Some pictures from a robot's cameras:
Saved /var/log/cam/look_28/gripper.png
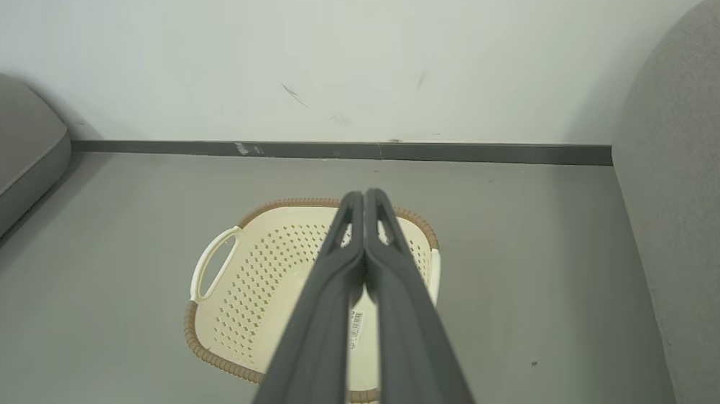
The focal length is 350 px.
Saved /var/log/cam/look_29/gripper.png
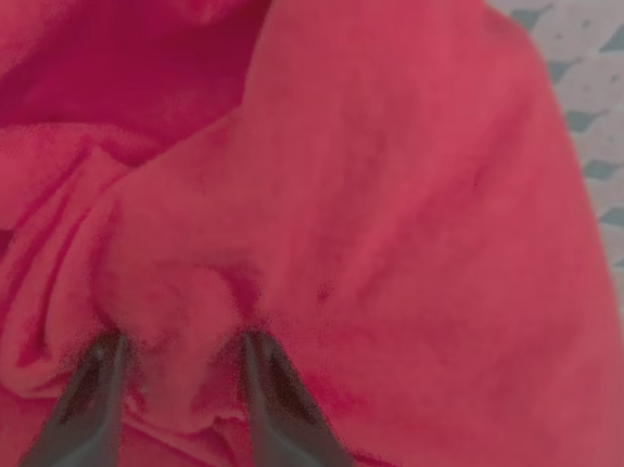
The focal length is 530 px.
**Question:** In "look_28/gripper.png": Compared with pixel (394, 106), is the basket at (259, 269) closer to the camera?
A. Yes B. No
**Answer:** A

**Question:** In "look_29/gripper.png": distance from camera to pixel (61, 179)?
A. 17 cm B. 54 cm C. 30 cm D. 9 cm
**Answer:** D

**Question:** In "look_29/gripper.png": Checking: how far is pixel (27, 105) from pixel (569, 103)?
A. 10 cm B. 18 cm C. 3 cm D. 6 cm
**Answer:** A

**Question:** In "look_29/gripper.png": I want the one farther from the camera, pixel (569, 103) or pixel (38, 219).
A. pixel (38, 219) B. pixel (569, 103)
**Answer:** B

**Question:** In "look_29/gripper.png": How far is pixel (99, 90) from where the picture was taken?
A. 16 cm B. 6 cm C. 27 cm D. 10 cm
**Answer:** D

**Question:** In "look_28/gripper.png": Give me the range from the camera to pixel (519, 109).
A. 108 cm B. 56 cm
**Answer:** B

